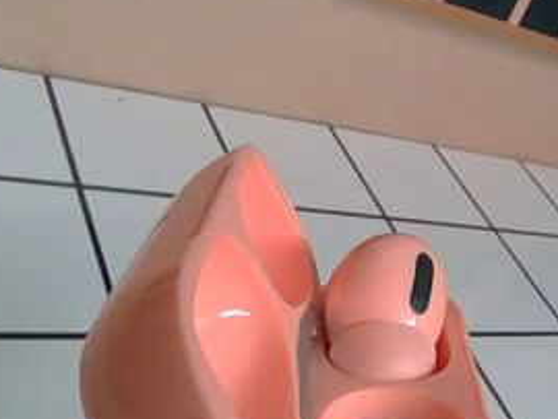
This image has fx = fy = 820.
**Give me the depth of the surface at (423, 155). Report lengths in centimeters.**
About 62.3 centimeters

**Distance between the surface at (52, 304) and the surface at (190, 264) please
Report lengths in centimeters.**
About 30.3 centimeters

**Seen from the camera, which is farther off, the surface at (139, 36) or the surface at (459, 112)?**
The surface at (459, 112)

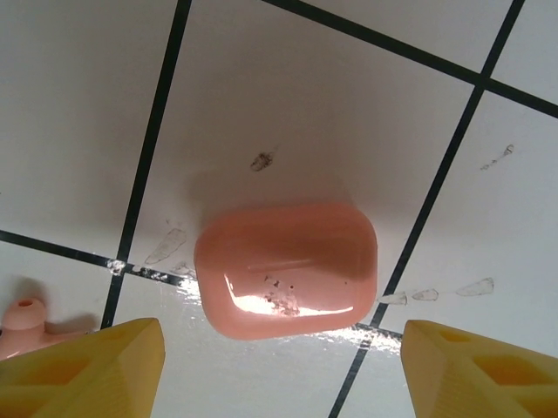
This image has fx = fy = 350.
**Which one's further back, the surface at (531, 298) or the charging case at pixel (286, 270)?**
The surface at (531, 298)

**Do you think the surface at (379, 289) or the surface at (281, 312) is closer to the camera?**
The surface at (281, 312)

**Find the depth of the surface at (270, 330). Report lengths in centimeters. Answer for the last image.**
About 11.3 centimeters

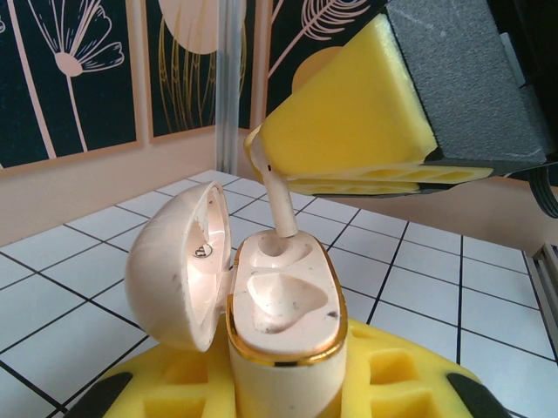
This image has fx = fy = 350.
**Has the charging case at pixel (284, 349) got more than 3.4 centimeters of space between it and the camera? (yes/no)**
Yes

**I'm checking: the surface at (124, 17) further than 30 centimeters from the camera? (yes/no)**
Yes

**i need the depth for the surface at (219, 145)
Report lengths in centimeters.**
About 89.6 centimeters

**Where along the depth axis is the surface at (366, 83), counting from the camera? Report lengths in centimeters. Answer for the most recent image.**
About 7.6 centimeters

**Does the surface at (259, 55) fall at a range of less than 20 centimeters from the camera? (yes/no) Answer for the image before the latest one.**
Yes

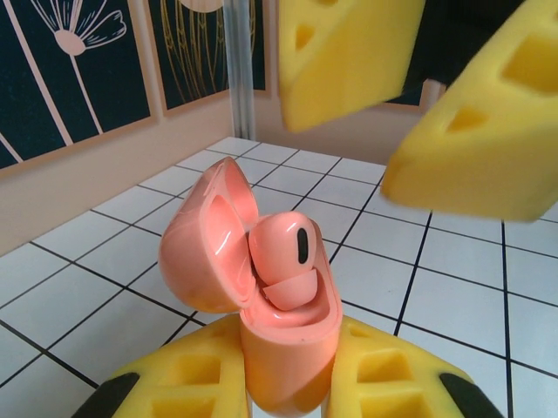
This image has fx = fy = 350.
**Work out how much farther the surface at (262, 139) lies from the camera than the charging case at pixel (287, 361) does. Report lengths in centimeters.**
About 82.5 centimeters

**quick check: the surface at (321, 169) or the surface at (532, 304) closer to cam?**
The surface at (532, 304)

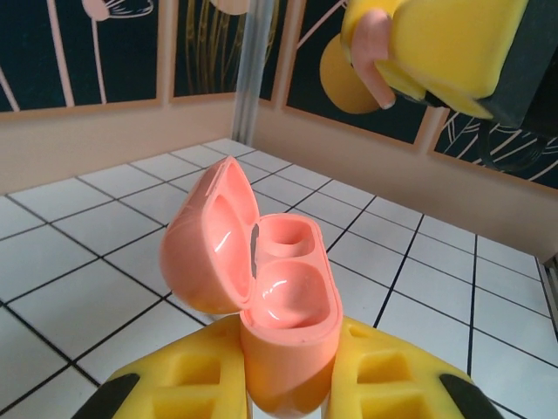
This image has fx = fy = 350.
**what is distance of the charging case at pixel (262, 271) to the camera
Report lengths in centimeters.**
About 8.0 centimeters

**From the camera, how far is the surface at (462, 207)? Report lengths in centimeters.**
About 70.6 centimeters

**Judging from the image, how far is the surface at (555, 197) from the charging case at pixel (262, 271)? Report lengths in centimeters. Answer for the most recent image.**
About 75.1 centimeters

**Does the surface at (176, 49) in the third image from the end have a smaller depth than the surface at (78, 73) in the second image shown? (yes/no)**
No

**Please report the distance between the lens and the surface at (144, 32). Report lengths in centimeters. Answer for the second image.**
About 10.4 centimeters

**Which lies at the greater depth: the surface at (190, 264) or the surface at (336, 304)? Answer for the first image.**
The surface at (336, 304)

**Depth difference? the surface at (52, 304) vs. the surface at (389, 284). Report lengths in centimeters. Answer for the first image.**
About 26.5 centimeters

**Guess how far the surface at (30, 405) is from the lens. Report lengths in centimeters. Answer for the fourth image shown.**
About 29.2 centimeters

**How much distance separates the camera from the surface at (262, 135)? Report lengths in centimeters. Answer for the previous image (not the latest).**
About 88.6 centimeters

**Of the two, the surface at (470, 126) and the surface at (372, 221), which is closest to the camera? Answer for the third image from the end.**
The surface at (470, 126)

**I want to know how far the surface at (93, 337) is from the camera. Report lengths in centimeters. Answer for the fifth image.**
About 30.3 centimeters

